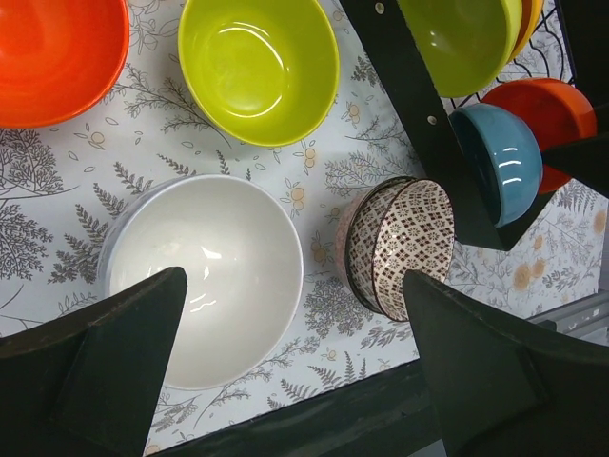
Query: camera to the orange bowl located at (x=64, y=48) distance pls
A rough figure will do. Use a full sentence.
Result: From the lens, the orange bowl located at (x=64, y=48) is about 0.21 m away.
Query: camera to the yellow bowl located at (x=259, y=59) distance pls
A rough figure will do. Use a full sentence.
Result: From the lens, the yellow bowl located at (x=259, y=59) is about 0.28 m away.
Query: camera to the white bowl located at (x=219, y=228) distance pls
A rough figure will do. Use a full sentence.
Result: From the lens, the white bowl located at (x=219, y=228) is about 0.25 m away.
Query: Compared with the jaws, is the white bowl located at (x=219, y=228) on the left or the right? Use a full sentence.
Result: From the hand's current position, the white bowl located at (x=219, y=228) is to the left.
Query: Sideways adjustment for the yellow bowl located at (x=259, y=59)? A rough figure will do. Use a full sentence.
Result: For the fingers to line up with the yellow bowl located at (x=259, y=59), the hand should shift 0.03 m left.
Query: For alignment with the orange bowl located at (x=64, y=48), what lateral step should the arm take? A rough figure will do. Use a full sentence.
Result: The lateral shift required before the jaws line up with the orange bowl located at (x=64, y=48) is 0.13 m left.
